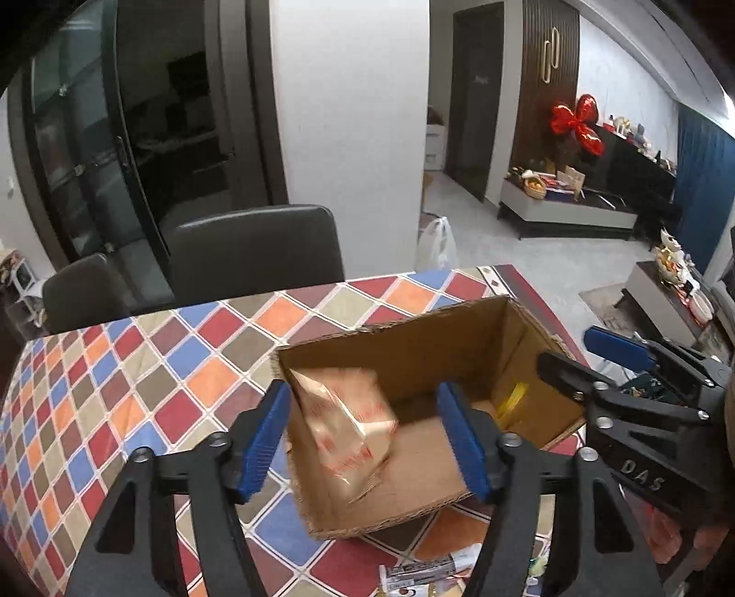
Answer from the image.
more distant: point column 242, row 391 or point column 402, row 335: point column 242, row 391
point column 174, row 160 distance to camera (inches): 40.9
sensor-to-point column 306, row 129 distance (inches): 35.5
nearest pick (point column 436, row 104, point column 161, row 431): point column 161, row 431
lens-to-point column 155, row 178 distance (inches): 41.2
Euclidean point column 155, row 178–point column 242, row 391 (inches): 55.4
